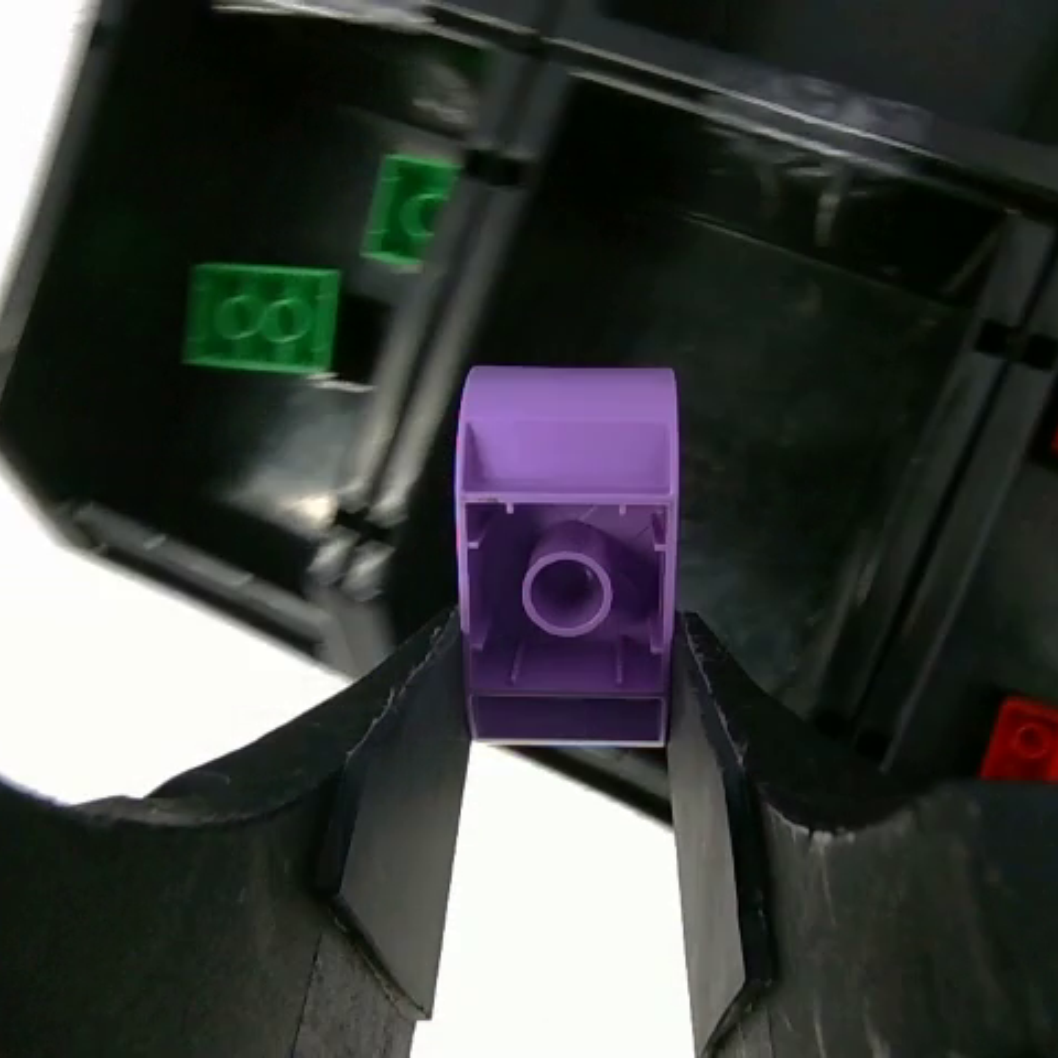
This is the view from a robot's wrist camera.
> If you rotated the image a half turn, which side of the purple lego at x=567, y=450 would the green lego at x=258, y=318 be on, left or right?
right
> If a radar at the camera scanned the scene, which of the purple lego at x=567, y=450 or the green lego at x=258, y=318 would give the longer echo delay?
the green lego
> If the picture were gradually cropped from its right side, which of the purple lego at x=567, y=450 or the green lego at x=258, y=318 would survive longer?
the green lego
